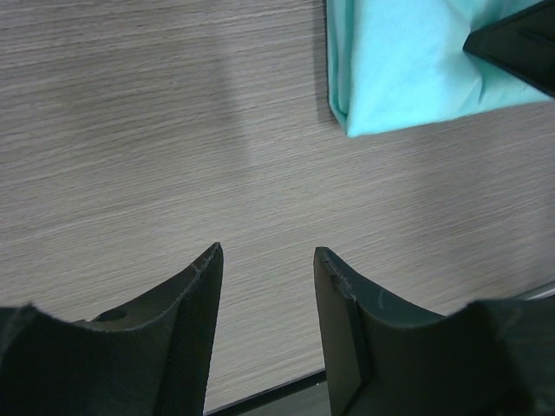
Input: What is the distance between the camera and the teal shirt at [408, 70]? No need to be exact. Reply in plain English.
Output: Roughly 24 centimeters.
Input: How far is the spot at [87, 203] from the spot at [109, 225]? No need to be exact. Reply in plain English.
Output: Around 2 centimeters, point to point.
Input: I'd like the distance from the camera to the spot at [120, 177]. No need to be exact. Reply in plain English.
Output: The depth is 22 centimeters.
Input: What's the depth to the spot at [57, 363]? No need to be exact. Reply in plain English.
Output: Looks like 4 centimeters.
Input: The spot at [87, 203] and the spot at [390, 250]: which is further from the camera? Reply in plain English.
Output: The farther one is the spot at [390, 250].
